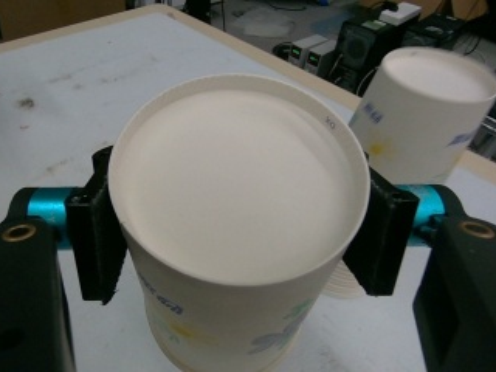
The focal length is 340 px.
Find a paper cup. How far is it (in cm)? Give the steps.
Location: (433, 90)
Opposite edges: (370, 83), (469, 142)
Apparent size = sqrt((469 - 370)^2 + (142 - 83)^2) = 115 px
True size: about 5.5 cm
Depth = focal length * true size / apparent size = 340 * 5.5 / 115 = 16.3 cm
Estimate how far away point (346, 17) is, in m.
2.45
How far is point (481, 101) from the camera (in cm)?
15.3
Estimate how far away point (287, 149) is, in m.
0.09
